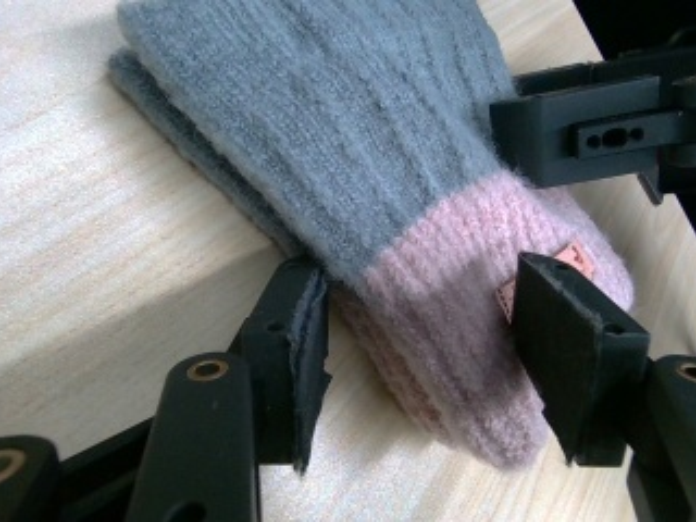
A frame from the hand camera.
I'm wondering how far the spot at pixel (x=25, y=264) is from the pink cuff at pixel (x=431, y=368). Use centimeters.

7.9cm

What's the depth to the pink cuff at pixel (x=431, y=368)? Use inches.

4.1in

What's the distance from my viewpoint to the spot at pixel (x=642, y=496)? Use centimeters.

6.5cm

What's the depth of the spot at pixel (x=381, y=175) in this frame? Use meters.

0.108m

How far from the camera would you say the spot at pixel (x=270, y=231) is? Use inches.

4.3in

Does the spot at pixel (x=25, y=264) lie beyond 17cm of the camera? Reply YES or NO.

NO

